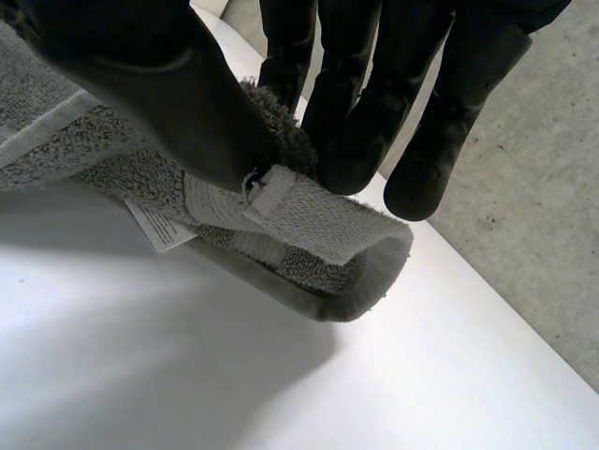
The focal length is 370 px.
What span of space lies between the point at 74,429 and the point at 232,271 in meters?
0.12

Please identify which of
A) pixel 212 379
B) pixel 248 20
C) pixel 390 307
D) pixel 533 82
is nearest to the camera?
pixel 212 379

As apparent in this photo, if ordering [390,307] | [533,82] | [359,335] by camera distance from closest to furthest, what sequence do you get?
1. [359,335]
2. [390,307]
3. [533,82]

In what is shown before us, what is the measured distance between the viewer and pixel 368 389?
23.9cm

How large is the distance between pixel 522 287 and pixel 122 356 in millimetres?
601

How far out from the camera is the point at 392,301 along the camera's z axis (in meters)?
0.35

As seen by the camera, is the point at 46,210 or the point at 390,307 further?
the point at 390,307

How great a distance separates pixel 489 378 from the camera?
354 mm

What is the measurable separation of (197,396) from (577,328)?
59.5 cm

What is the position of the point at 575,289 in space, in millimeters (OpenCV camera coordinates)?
(409, 99, 536)

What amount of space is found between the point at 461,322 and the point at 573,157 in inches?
12.64

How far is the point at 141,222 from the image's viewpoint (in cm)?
22.0

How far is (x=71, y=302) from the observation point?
16.2 centimetres

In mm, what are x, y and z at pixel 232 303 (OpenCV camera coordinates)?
(-38, 49, 222)

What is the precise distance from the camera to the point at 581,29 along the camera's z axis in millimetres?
516

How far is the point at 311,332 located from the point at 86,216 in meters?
0.15

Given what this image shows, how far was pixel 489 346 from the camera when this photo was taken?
1.352 ft

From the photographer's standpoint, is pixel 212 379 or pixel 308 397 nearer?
pixel 212 379

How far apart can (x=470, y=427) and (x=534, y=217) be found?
15.80 inches

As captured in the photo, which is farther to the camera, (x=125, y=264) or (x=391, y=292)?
(x=391, y=292)

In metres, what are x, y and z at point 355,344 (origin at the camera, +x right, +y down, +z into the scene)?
(0.043, 0.088, 0.266)

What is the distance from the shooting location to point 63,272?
170 mm

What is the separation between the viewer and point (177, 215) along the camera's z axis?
0.22 m
